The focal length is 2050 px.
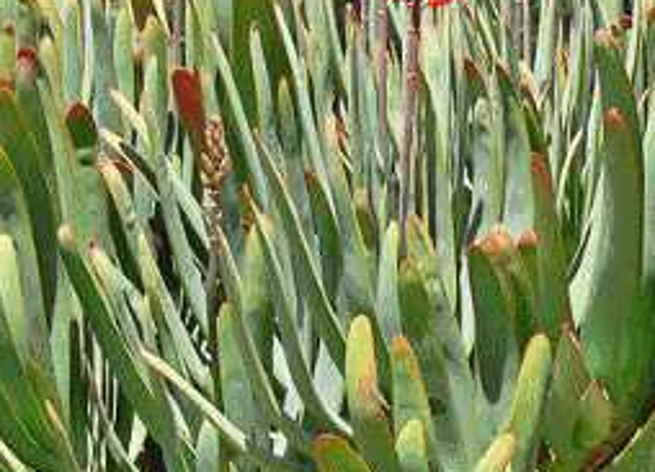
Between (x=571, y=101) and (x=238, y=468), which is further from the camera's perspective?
(x=571, y=101)

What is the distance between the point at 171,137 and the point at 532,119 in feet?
2.60

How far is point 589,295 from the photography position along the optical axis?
3.21m

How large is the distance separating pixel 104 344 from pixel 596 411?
769 mm

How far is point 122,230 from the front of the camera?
3498 millimetres

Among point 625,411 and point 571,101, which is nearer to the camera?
point 625,411

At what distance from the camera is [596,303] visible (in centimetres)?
313

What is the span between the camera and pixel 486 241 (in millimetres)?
2997

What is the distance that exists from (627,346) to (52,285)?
0.95 m

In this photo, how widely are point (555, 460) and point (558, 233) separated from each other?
0.39 m

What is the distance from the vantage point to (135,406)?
317cm

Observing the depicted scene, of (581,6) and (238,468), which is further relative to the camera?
(581,6)

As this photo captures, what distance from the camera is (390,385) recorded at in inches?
122

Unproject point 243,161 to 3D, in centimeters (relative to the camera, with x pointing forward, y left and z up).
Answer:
(339, 14, 12)

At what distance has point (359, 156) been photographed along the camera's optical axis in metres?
3.60

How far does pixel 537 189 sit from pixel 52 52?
3.57 feet

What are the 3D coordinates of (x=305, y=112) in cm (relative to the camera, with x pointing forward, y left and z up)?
(347, 4, 21)

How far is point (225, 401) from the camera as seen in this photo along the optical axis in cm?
308

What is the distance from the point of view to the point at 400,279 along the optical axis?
9.82ft

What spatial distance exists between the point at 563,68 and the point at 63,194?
3.78 ft

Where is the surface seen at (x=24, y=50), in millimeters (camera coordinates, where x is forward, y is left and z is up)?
(3411, 501, 306)
